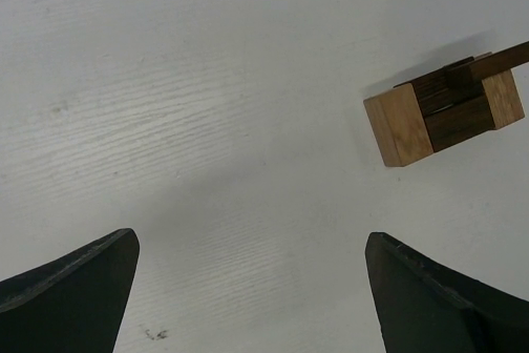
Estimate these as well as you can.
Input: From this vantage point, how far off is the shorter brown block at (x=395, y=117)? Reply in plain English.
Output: By my estimate, the shorter brown block at (x=395, y=117) is 31.5 cm from the camera.
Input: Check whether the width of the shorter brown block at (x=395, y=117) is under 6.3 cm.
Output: yes
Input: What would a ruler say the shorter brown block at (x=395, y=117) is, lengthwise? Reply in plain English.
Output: The longest visible dimension of the shorter brown block at (x=395, y=117) is 5.7 cm.
